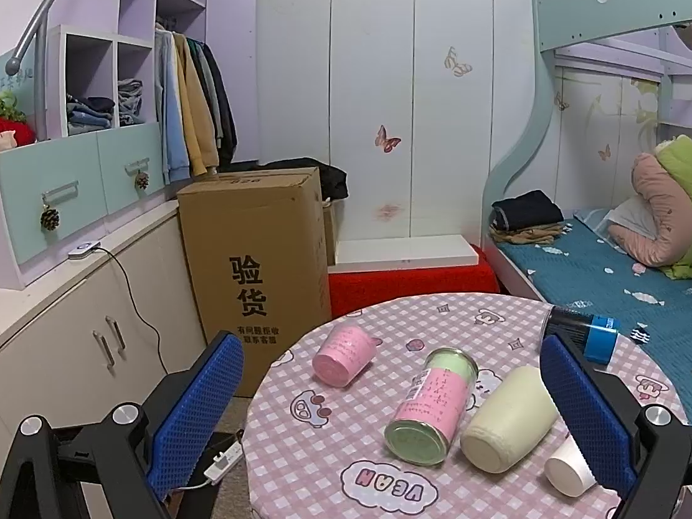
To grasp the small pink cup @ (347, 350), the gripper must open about 60 millimetres.
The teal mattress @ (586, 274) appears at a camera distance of 1388 millimetres.
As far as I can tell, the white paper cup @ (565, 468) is 274 millimetres from the camera.
